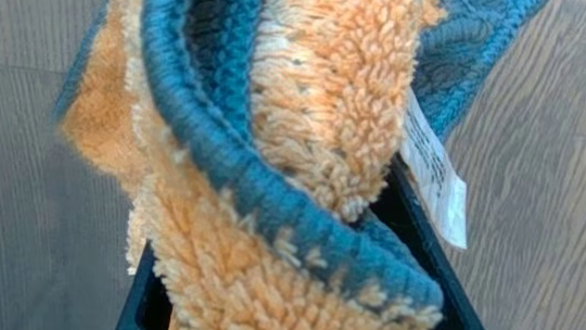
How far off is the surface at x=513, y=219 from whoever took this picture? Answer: 47.0 cm.
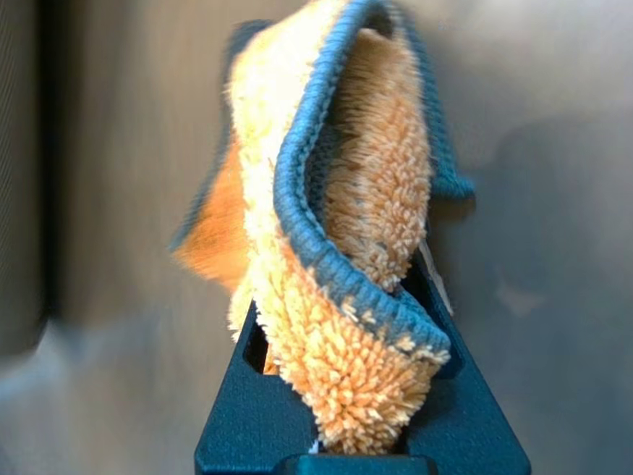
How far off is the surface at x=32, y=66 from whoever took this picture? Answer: 26.5 cm.
